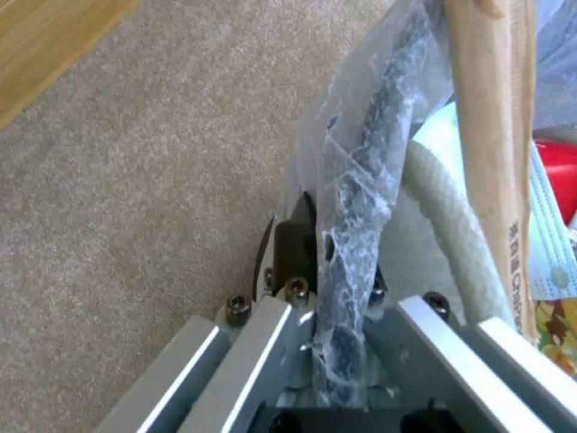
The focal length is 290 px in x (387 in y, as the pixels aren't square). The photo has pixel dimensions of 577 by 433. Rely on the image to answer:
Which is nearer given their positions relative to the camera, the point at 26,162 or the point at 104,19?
the point at 26,162

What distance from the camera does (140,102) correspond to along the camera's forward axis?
39.3 centimetres

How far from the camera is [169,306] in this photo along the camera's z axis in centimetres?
33.9

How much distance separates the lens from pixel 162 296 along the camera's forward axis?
0.340 metres

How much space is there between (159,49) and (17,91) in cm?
16.9

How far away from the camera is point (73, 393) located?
11.81 inches

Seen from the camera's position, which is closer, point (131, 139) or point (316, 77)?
point (131, 139)

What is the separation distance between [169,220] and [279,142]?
0.167 meters

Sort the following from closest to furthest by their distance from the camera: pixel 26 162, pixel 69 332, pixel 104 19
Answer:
pixel 69 332 → pixel 26 162 → pixel 104 19

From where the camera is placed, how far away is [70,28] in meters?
0.365

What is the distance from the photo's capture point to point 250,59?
442 millimetres

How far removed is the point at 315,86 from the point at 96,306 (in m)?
0.364

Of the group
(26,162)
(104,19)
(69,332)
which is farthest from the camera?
(104,19)

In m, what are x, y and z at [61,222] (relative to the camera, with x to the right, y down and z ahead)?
(-0.261, 0.004, 0.337)

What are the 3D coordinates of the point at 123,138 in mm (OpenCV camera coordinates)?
(-210, -77, 376)

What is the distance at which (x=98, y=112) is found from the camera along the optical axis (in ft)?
1.240

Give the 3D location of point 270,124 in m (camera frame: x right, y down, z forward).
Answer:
(-0.023, -0.101, 0.421)

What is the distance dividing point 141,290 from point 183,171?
0.397 ft

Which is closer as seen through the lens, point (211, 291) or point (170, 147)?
point (211, 291)

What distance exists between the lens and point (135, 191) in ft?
1.189

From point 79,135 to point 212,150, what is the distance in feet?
0.538

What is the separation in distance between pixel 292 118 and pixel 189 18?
0.193 m

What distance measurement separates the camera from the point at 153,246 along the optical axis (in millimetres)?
351
